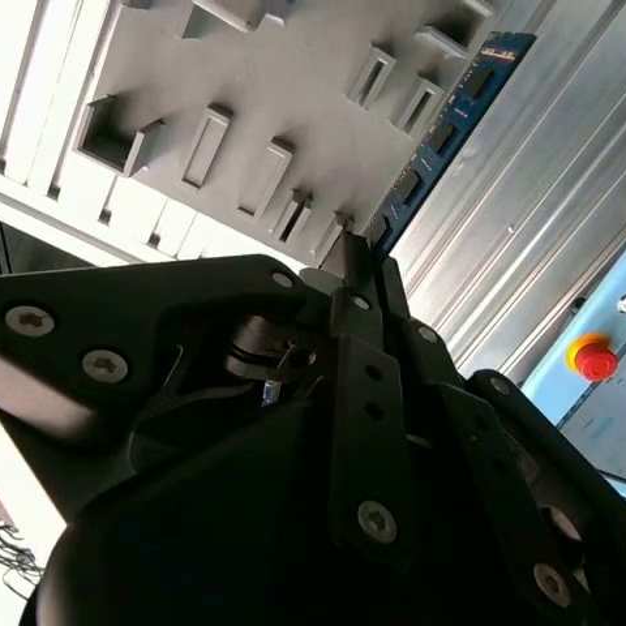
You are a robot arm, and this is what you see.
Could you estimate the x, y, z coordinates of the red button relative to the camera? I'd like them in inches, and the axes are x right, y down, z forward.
[8.1, 1.6, 15.4]
